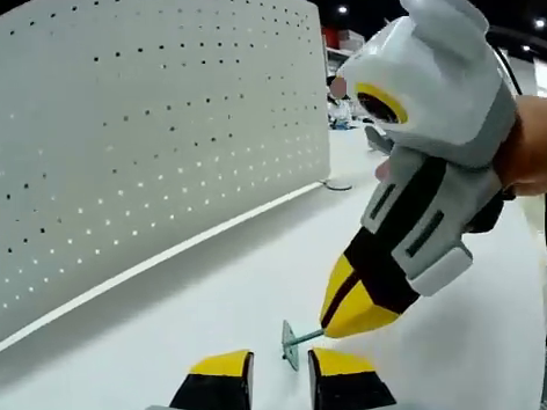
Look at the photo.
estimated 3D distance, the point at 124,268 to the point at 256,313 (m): 0.174
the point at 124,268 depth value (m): 0.247
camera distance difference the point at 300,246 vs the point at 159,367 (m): 0.141
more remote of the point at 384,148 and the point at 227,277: point at 384,148
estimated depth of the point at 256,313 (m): 0.193
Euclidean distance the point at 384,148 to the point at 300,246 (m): 0.546
